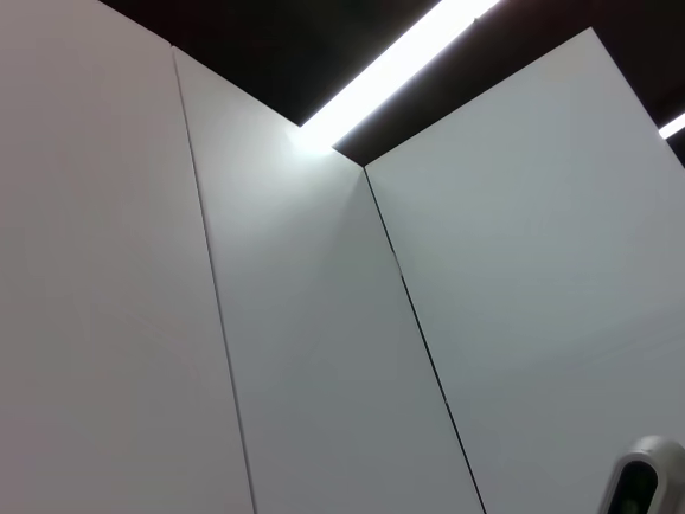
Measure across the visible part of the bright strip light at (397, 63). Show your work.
Actual span ≈ 13.3 cm
Endpoints: (386, 50), (410, 78)
Span in the image = √((410 − 386)² + (78 − 50)²) = 37 px
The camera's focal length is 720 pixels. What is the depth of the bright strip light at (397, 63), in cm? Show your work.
Depth = focal length × actual span / span in the image = 720 × 13.3 / 37 = 258.8 cm
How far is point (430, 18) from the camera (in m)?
2.482
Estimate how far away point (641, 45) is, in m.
3.301
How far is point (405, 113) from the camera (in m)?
3.235
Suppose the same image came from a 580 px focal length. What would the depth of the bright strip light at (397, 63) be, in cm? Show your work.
Depth = focal length × actual span / span in the image = 580 × 13.3 / 37 = 208.5 cm
